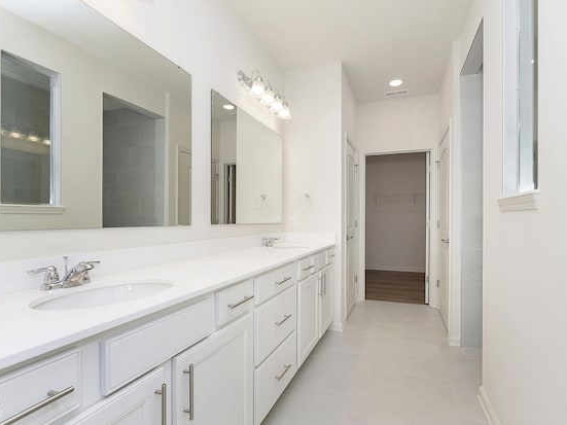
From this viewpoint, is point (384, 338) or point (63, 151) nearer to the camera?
point (63, 151)

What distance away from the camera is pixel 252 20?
2.44 metres

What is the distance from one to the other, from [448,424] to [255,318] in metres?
1.22

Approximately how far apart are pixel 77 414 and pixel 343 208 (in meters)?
2.71

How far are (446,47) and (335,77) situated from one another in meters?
1.01

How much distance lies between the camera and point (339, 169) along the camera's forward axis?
10.1ft

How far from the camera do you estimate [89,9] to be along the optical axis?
128 centimetres

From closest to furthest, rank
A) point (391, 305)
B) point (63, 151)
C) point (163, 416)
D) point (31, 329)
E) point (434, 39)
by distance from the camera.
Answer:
point (31, 329)
point (163, 416)
point (63, 151)
point (434, 39)
point (391, 305)

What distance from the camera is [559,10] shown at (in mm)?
993

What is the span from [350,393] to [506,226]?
4.40 ft

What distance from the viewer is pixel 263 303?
5.07ft

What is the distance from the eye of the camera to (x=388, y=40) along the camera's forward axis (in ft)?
8.87

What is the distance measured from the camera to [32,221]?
1084 mm

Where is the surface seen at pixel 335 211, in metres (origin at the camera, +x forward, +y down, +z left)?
(3.08, -0.01, -0.52)

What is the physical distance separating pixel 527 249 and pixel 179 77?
6.23 feet

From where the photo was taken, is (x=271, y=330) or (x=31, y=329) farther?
(x=271, y=330)

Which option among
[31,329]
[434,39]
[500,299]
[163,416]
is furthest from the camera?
[434,39]

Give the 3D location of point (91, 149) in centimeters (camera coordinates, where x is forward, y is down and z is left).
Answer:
(129, -26, 79)

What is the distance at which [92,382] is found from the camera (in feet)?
2.38

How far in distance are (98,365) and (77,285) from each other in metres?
0.49

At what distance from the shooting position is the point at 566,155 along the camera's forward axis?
96 cm

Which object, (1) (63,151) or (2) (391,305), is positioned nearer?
(1) (63,151)

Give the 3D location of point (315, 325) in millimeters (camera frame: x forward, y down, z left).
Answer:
(2418, 879, -249)
